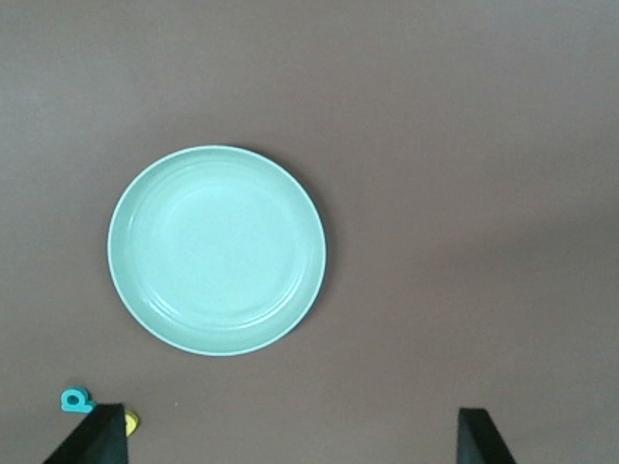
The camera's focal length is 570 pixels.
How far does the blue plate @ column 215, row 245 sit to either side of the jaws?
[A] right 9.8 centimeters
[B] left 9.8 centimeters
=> [B] left 9.8 centimeters
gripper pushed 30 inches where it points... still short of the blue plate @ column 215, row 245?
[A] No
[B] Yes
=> [A] No
